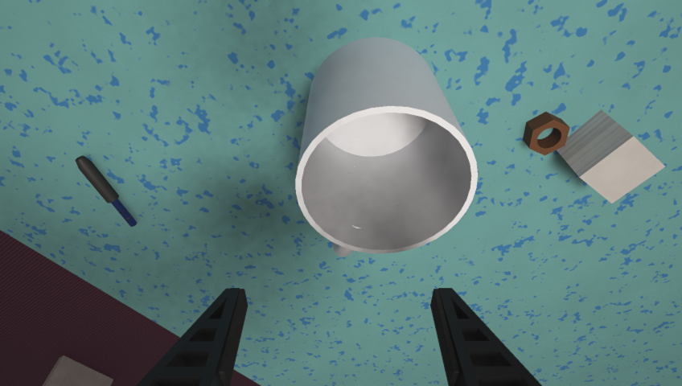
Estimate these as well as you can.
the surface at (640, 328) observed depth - 44.8 cm.
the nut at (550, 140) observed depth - 29.6 cm.
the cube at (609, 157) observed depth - 26.6 cm.
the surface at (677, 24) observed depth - 25.3 cm.
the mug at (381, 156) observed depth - 30.6 cm.
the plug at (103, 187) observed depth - 31.9 cm.
